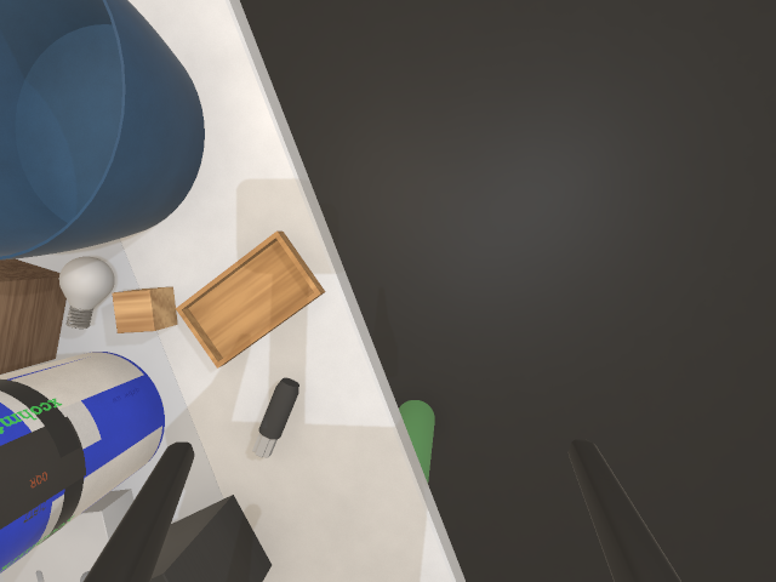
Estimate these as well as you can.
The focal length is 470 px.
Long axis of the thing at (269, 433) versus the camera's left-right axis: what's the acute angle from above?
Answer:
67 degrees
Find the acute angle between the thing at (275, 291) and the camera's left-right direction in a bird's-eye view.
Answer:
35 degrees
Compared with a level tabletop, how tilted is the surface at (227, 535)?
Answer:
90 degrees
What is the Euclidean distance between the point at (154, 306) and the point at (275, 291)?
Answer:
7.5 cm
